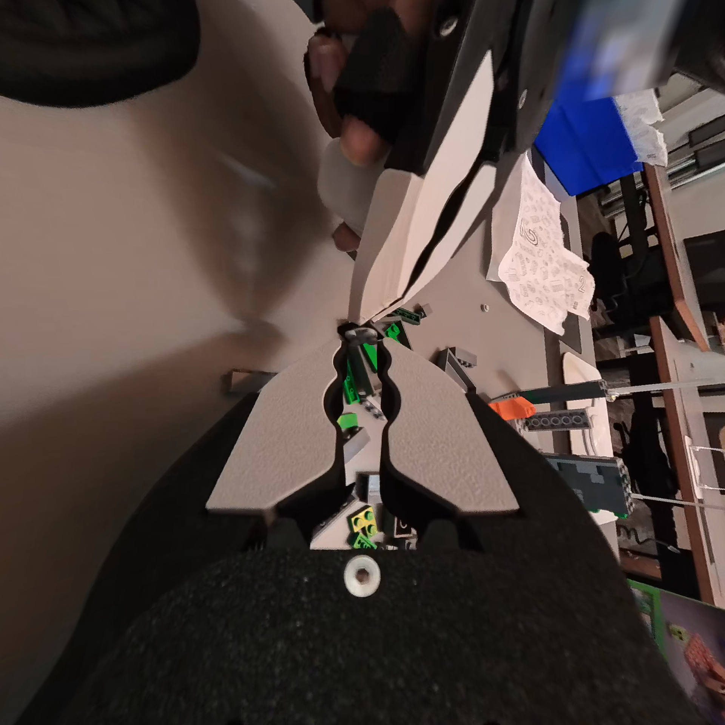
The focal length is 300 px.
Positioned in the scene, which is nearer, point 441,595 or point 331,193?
point 441,595

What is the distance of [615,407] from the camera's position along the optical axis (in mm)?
2982

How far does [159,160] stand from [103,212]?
0.128ft

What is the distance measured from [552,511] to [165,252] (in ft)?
0.562

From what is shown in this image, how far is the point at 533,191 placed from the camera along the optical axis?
1.476 feet

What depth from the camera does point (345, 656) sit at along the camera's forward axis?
0.136 ft

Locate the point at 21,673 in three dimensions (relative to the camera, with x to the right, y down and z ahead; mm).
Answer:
(-106, 97, 95)

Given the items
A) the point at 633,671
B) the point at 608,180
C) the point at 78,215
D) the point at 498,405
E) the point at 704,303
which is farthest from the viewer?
the point at 704,303

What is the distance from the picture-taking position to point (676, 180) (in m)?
3.707

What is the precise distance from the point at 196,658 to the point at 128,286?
137 millimetres

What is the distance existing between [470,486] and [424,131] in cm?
9.9

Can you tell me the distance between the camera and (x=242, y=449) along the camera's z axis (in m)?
0.076

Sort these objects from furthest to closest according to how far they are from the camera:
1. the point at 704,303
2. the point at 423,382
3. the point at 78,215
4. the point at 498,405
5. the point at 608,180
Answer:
the point at 704,303
the point at 608,180
the point at 498,405
the point at 78,215
the point at 423,382

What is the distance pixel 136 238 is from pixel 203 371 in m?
0.065

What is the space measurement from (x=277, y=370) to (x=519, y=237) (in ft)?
1.250

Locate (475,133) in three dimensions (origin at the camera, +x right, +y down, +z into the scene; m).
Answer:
(0.040, -0.081, 0.107)

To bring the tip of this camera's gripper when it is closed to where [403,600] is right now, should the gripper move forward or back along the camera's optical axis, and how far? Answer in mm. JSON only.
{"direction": "back", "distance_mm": 97}

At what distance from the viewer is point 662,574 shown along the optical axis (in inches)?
45.13

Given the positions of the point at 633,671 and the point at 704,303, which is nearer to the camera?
the point at 633,671

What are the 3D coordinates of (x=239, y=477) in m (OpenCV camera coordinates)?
(-0.028, 0.026, 0.069)

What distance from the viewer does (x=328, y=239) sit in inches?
7.90

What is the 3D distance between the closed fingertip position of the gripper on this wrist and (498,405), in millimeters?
176

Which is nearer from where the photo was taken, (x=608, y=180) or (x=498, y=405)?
(x=498, y=405)

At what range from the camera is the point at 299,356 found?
174 mm

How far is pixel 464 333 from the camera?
283 millimetres

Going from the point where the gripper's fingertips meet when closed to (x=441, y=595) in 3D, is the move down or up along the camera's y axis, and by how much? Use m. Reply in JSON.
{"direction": "down", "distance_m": 0.045}

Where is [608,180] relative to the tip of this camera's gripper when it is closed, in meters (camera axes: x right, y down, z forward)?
(0.436, -0.314, 0.395)
